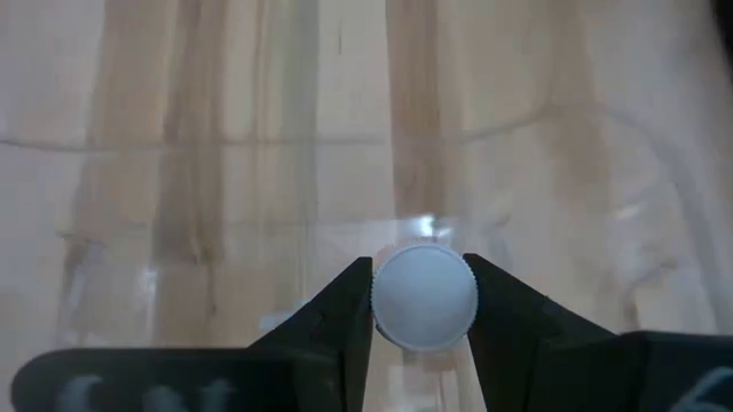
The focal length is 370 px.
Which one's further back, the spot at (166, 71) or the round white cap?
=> the spot at (166, 71)
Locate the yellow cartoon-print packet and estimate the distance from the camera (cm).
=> I don't see the yellow cartoon-print packet anywhere in the frame.
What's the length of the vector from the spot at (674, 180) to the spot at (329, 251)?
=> about 21.9 centimeters
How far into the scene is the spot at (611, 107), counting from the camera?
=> about 23.9 centimeters
